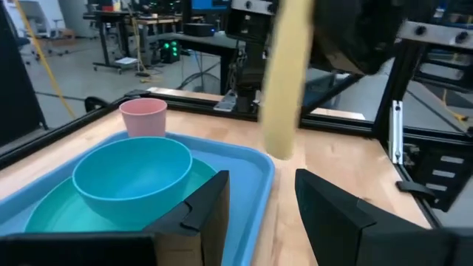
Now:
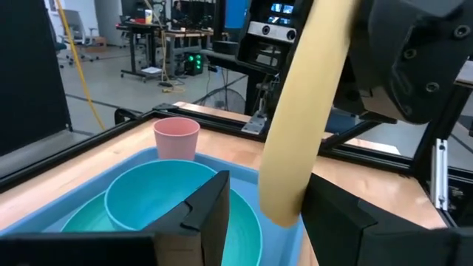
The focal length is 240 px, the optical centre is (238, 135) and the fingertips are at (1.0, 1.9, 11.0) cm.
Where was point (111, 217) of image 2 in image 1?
[84, 193]
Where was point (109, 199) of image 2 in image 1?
[76, 176]
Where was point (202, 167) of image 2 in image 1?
[174, 143]
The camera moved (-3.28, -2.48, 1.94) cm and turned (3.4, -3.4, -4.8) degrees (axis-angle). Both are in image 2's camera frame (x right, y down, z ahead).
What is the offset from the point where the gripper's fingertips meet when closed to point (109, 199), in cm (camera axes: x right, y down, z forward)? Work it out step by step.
In image 1: (76, 176)
Lens distortion: small
With the camera's turn undone = (76, 176) rotated by (-3.4, 3.4, 4.8) degrees = (91, 176)
Parallax in y = 176 - 199 = -23 px
Pixels from centre = 176 - 135 = 41 px
Depth = (focal length * move down - pixels from centre * move ahead) / parallax = (240 * (-2.48) - 41 * 1.94) / (-23) = (-595.2 - 79.54) / (-23) = -674.74 / (-23) = 29.3 cm
Right of the camera ~ -16.0 cm
Down from the camera ~ 7.9 cm
From the fingertips = (right, down, depth) - fingertips = (-16.0, 7.9, 29.3) - (1.0, 1.9, 11.0) = (-17.0, 6.0, 18.3) cm
Would the fingertips close on that exact spot? no
